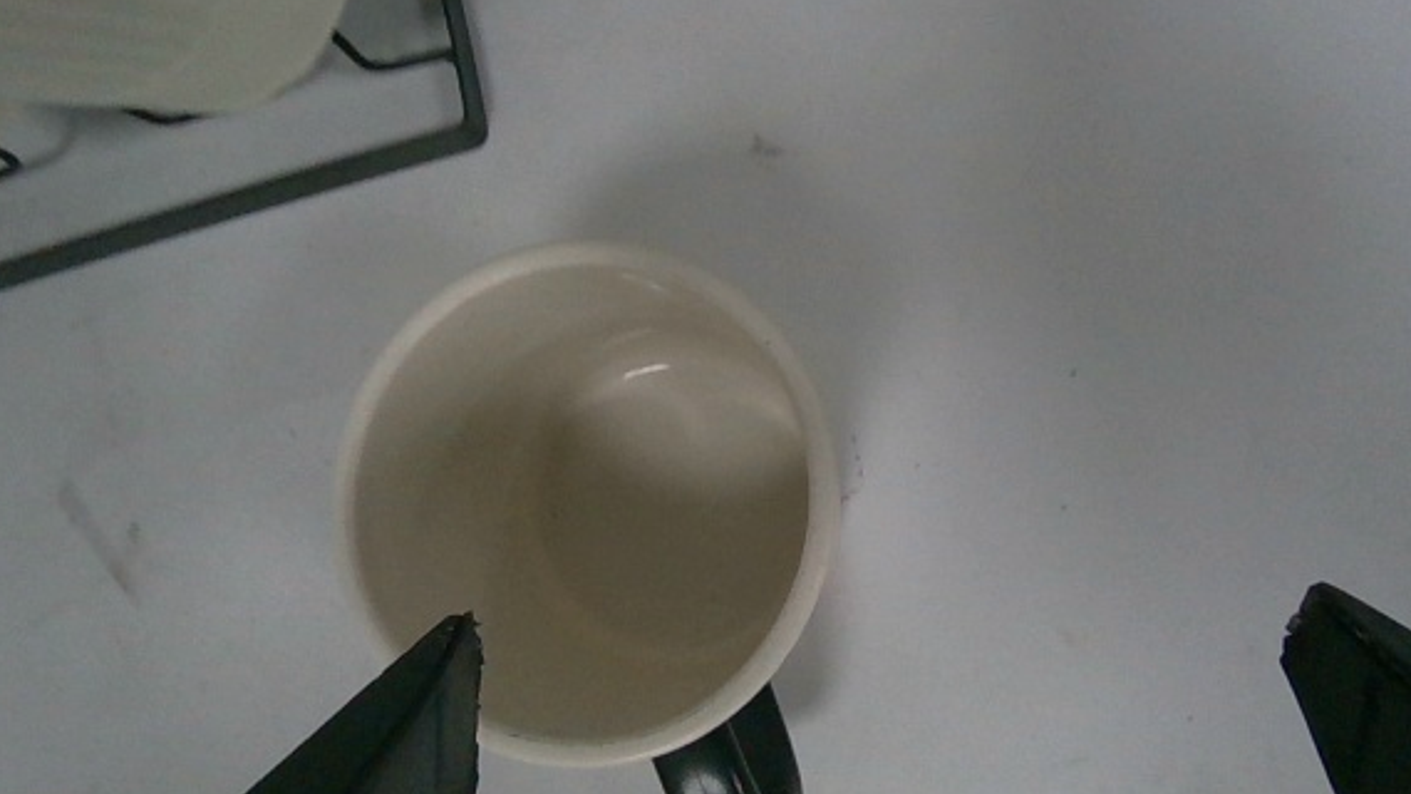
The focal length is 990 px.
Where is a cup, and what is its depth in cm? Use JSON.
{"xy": [588, 450], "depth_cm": 26.5}
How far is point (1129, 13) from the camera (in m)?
0.262
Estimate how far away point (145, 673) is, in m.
0.272
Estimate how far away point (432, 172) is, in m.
0.281
